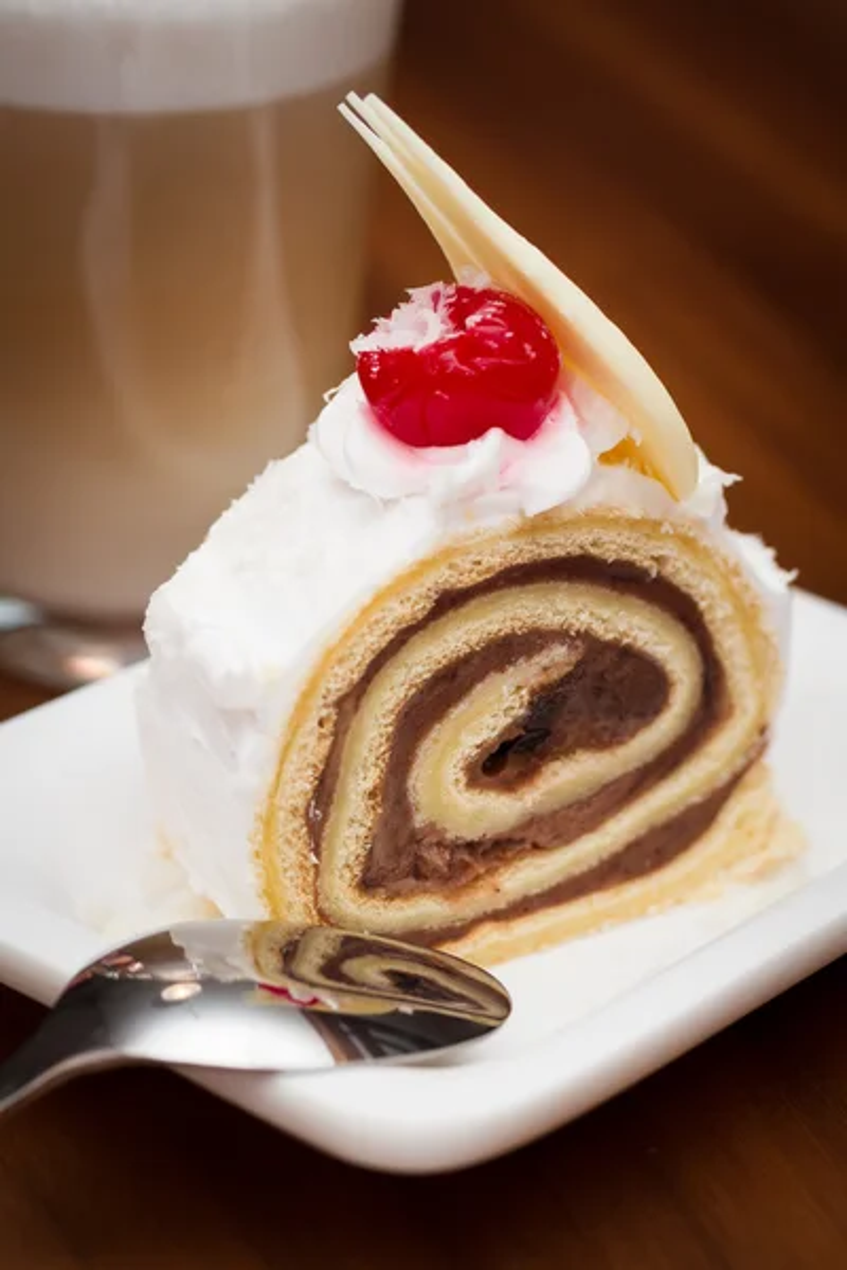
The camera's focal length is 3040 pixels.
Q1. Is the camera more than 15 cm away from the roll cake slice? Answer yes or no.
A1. yes

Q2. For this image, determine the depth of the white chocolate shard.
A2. Roughly 34.2 cm.

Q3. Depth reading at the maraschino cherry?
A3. 33.6 cm, roughly.

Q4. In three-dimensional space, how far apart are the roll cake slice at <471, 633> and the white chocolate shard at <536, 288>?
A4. Looks like 4.1 cm.

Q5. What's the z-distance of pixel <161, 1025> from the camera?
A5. The depth is 30.7 cm.

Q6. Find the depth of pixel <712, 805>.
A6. Maybe 38.4 cm.

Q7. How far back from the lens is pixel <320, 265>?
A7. Estimated at 42.3 cm.

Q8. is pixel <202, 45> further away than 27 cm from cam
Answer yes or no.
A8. yes

